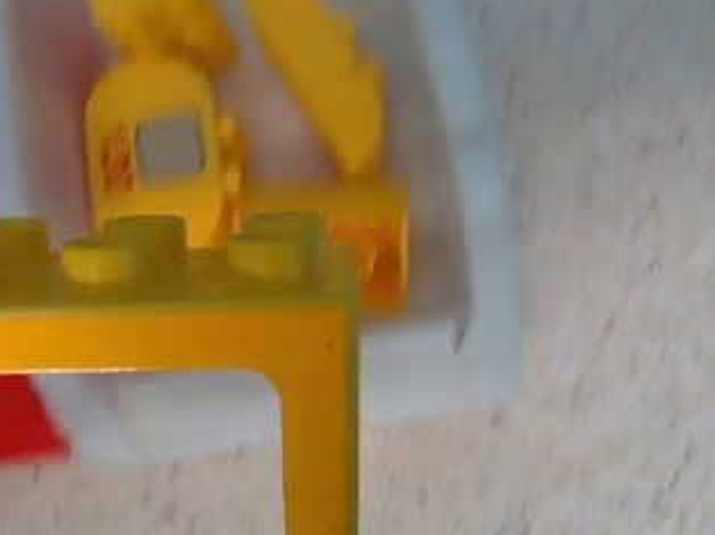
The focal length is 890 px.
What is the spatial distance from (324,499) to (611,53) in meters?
0.23

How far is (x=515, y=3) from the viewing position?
0.949ft

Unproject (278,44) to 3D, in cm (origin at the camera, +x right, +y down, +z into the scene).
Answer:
(-2.2, -6.4, 25.6)

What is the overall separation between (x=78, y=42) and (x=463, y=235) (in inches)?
5.35

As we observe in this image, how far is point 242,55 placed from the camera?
29.2cm

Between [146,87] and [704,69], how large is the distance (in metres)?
0.17

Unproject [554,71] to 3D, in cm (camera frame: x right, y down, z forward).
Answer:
(6.2, -6.2, 28.3)

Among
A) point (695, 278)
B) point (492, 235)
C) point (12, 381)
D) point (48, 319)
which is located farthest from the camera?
point (695, 278)

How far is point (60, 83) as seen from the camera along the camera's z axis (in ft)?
0.81

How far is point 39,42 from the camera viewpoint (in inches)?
9.32

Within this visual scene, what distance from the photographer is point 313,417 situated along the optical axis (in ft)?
0.29

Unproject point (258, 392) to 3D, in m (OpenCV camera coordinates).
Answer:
(-0.026, 0.032, 0.230)

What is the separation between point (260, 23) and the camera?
0.26 metres

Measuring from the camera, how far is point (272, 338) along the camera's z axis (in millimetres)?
86

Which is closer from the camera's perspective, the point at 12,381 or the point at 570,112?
the point at 12,381

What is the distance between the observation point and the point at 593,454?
26.0 centimetres

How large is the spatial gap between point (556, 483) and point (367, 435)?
0.186 feet

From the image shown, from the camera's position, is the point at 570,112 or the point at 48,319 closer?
the point at 48,319

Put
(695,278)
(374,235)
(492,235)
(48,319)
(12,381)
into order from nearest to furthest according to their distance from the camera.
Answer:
(48,319)
(492,235)
(12,381)
(374,235)
(695,278)

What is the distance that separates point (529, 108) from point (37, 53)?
146 millimetres

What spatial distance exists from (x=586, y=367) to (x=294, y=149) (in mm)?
112

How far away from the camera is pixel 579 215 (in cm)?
27.4
